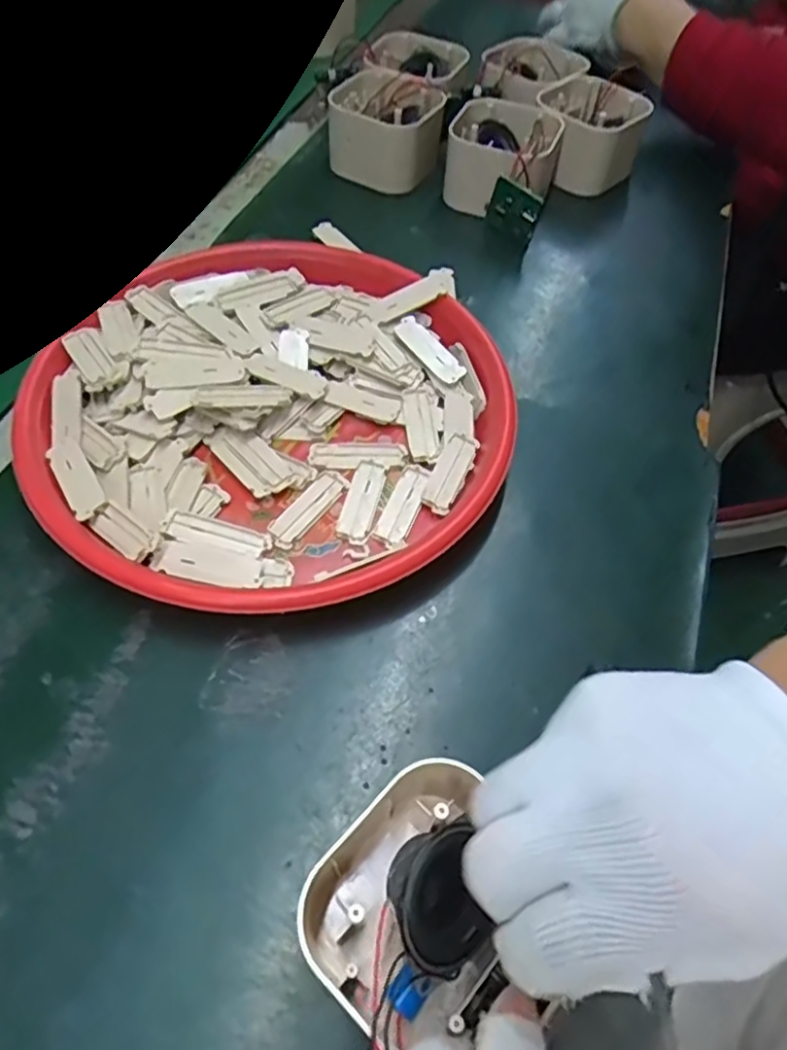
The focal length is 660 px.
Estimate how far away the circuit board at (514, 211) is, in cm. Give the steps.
Opposite edges: (524, 186), (503, 234)
True span ≈ 4.3 cm
Span in pixels = √((524 - 503)² + (234 - 186)²) = 52 px
Depth = focal length · true span / span in pixels = 660 · 4.3 / 52 = 54.6 cm
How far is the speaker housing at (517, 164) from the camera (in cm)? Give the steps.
Opposite edges: (445, 156), (559, 156)
True span ≈ 9.9 cm
Span in pixels = 559 - 445 = 114 px
Depth = focal length · true span / span in pixels = 660 · 9.9 / 114 = 57.3 cm
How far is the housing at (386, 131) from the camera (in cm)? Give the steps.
Opposite edges: (386, 69), (386, 195)
True span ≈ 11.4 cm
Span in pixels = 195 - 69 = 126 px
Depth = focal length · true span / span in pixels = 660 · 11.4 / 126 = 59.7 cm
